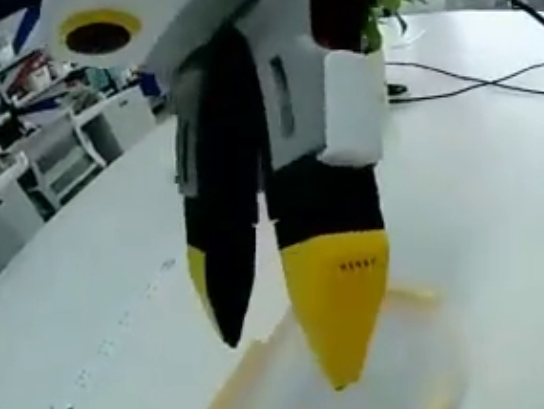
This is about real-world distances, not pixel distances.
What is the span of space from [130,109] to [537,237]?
10.416 feet

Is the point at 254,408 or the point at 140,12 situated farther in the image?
the point at 254,408

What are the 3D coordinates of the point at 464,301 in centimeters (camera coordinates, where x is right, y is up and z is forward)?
(14.5, -6.9, 27.4)

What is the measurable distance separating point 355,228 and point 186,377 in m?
0.262

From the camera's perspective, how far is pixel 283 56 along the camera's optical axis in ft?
0.366

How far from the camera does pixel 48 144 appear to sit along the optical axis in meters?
2.582

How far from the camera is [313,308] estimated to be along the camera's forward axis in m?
0.109

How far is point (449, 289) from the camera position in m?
0.288

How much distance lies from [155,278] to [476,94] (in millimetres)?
562

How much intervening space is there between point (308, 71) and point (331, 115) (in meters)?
0.014

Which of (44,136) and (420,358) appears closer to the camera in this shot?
(420,358)

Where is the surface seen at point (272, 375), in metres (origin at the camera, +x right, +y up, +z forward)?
(-0.003, -0.126, 0.282)

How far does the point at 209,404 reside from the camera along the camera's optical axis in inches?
11.05

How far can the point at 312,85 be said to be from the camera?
0.105 meters

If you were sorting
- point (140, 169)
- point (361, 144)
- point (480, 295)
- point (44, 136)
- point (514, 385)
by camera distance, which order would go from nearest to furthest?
point (361, 144), point (514, 385), point (480, 295), point (140, 169), point (44, 136)

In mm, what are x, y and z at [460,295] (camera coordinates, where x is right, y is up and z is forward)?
(144, -66, 279)

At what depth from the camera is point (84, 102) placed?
3.782 metres

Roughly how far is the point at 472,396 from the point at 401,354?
6.1 centimetres

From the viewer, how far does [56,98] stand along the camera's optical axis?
4.415 meters

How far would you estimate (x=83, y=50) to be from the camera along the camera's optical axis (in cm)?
12.2

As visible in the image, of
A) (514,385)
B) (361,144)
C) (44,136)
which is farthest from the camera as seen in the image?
(44,136)

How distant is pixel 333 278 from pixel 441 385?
17.5 cm
